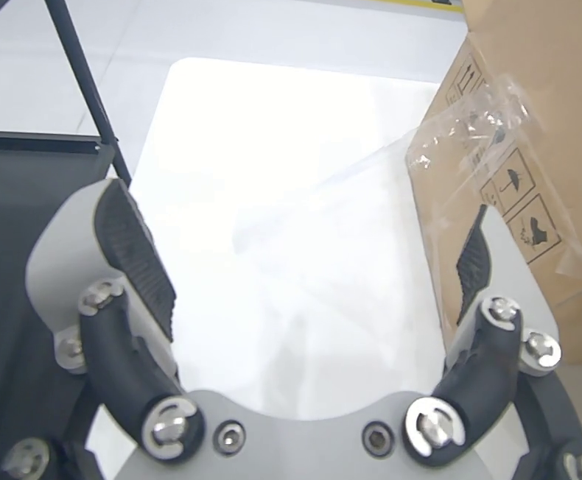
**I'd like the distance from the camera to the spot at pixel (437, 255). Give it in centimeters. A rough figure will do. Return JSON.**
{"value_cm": 32}

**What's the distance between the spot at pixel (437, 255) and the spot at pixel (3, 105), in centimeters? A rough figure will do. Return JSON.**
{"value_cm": 156}

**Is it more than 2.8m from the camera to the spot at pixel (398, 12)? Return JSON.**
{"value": false}

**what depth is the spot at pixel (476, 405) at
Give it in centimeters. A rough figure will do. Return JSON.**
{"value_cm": 7}

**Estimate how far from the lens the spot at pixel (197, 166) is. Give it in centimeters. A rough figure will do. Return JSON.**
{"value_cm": 37}

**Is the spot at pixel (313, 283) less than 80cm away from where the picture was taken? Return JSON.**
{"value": true}

